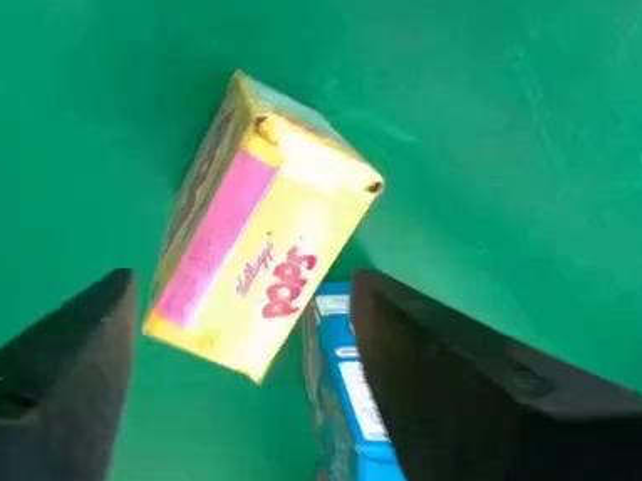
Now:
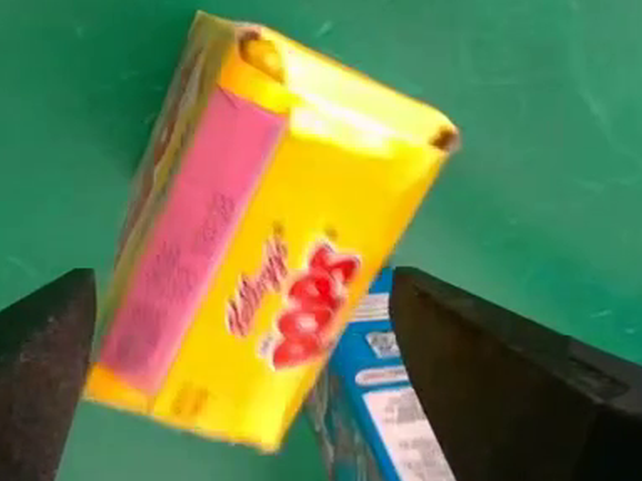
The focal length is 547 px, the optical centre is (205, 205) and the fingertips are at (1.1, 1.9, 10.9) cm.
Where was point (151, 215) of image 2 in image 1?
[194, 219]
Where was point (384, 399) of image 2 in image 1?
[354, 367]
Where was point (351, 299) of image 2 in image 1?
[312, 280]
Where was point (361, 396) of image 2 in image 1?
[337, 364]
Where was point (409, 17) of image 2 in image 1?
[398, 82]
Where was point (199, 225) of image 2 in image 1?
[222, 230]
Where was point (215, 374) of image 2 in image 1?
[225, 321]
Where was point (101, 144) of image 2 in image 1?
[158, 156]
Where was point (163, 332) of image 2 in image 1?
[196, 292]
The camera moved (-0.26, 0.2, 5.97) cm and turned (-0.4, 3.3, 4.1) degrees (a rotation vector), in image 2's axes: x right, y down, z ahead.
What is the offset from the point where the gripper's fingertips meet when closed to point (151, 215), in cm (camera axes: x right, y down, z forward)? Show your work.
In image 1: (194, 219)
Lens distortion: small
Corrected for the turn = (194, 219) rotated by (0.4, -3.3, -4.1) degrees = (163, 217)
Disparity in x = 163 − 151 = 12 px
Pixels from centre = 163 − 205 = -42 px
Depth = (focal length × move right − pixels from centre × move ahead) / disparity = (547 × (-0.26) − (-42) × 5.97) / 12 = (-142.22 − (-250.74)) / 12 = 108.52 / 12 = 9.0 cm
Right of the camera = (x − centre x) × depth / focal length = (151 − 205) × 9.0 / 547 = -0.9 cm
Down from the camera = (y − centre y) × depth / focal length = (215 − 205) × 9.0 / 547 = 0.2 cm
Offset = (right, down, depth) − fingertips = (-0.9, 0.2, 9.0) − (1.1, 1.9, 10.9) = (-2.0, -1.7, -1.9) cm
Is that point where the fingertips would close? no
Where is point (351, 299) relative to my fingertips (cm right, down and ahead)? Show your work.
In image 1: (312, 280)
Lens distortion: small
Corrected for the turn = (312, 280) rotated by (0.4, -3.3, -4.1) degrees = (284, 269)
Disparity in x = 284 − 351 = -67 px
Pixels from centre = 284 − 205 = 79 px
Depth = (focal length × move right − pixels from centre × move ahead) / disparity = (547 × (-0.26) − 79 × 5.97) / (-67) = (-142.22 − 471.63) / (-67) = -613.85 / (-67) = 9.2 cm
Right of the camera = (x − centre x) × depth / focal length = (351 − 205) × 9.2 / 547 = 2.5 cm
Down from the camera = (y − centre y) × depth / focal length = (299 − 205) × 9.2 / 547 = 1.6 cm
Offset = (right, down, depth) − fingertips = (2.5, 1.6, 9.2) − (1.1, 1.9, 10.9) = (1.4, -0.3, -1.7) cm
Is that point where the fingertips would close? yes
